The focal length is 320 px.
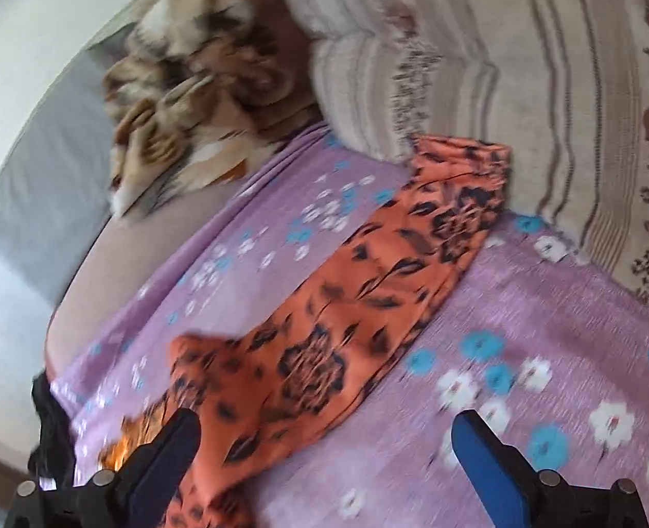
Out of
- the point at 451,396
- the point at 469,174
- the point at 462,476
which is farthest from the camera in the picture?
the point at 469,174

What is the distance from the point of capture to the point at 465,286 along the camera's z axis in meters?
0.205

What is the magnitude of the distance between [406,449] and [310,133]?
0.488m

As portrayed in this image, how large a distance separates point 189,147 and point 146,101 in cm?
14.7

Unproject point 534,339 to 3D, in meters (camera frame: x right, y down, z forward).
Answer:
(0.122, 0.039, 0.150)

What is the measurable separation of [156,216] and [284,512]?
0.506m

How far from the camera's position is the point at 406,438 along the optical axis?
16.6 centimetres

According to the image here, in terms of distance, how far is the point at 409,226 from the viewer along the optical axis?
27.0 cm

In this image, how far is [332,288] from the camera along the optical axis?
10.96 inches

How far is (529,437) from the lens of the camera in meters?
0.120

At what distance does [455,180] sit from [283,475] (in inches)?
11.41

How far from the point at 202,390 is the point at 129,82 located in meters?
0.604

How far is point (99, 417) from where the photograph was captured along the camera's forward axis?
45.5 cm

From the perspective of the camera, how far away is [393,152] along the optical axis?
0.357m

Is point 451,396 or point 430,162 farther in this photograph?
point 430,162

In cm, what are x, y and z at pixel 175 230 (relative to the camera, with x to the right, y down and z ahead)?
(-25.6, -6.5, 50.4)

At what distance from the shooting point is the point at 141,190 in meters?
0.464

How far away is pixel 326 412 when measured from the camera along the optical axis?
8.04 inches

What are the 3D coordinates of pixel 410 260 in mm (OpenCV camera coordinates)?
(68, -4, 247)

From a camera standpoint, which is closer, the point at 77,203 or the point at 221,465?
the point at 221,465

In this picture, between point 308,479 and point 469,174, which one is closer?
point 308,479

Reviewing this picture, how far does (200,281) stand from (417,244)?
1.239 ft

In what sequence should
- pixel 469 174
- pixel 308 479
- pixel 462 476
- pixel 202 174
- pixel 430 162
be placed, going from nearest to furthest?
1. pixel 462 476
2. pixel 308 479
3. pixel 469 174
4. pixel 430 162
5. pixel 202 174
